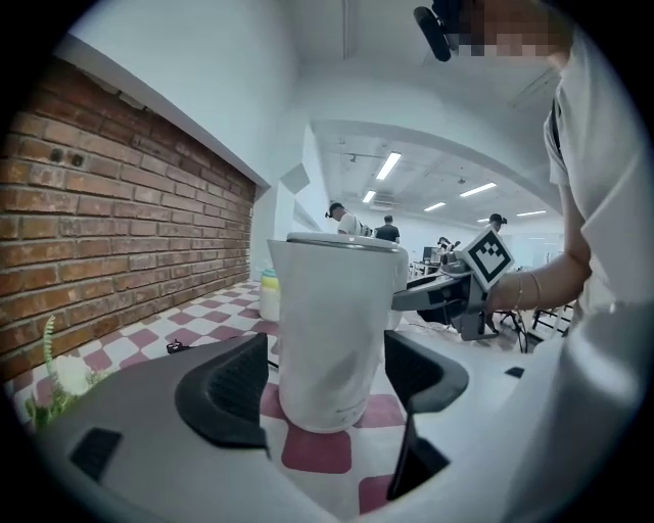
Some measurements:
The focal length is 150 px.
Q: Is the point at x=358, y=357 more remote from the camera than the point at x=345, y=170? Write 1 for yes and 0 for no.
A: 0
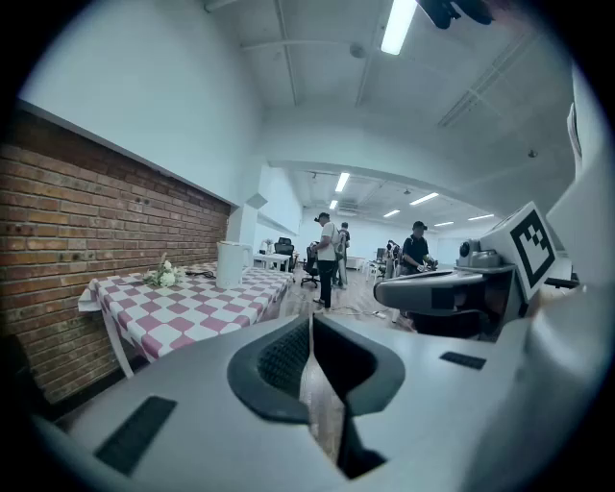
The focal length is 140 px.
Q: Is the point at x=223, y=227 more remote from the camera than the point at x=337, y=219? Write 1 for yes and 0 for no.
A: 0
